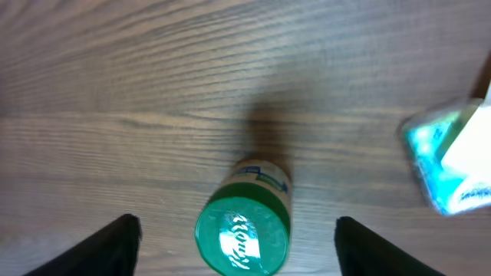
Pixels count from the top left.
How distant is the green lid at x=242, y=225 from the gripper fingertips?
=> Roughly 6.1 centimetres.
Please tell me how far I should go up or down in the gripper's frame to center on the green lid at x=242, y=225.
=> 4.2 centimetres down.
